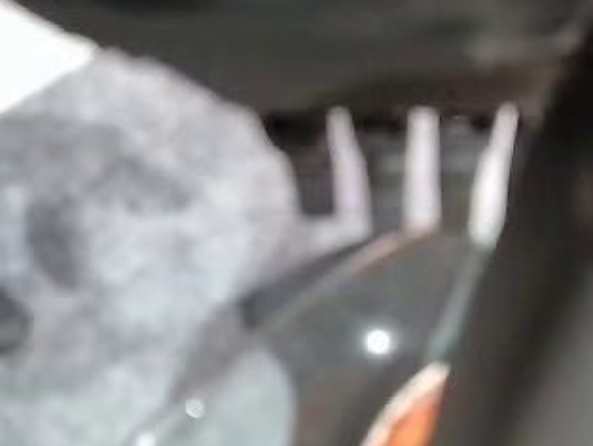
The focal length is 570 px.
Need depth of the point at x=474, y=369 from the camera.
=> 7.1 cm.
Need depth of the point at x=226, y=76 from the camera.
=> 7.2 cm.
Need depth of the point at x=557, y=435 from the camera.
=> 6.1 cm.
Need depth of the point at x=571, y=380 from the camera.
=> 5.6 cm.
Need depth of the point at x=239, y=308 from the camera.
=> 66.0 cm.
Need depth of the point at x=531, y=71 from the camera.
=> 6.2 cm.
